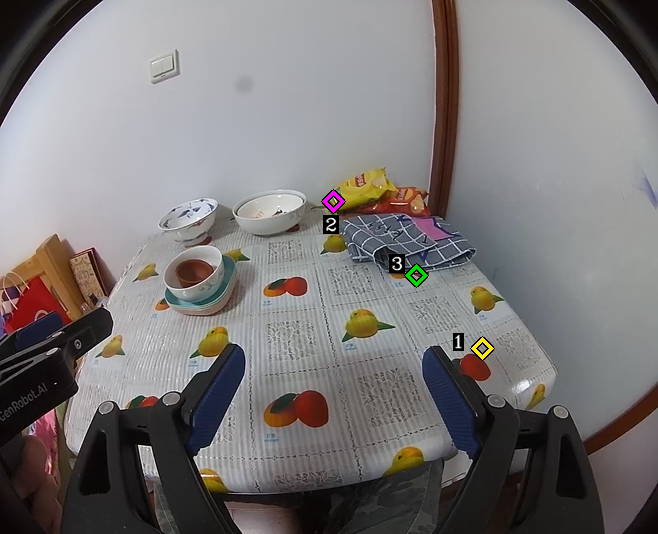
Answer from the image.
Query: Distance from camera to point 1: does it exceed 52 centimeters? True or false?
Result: False
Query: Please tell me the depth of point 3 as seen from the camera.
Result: About 48.6 centimeters from the camera.
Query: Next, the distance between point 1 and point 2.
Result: ~49.6 centimeters
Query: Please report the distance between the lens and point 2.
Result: Looks like 64.7 centimeters.
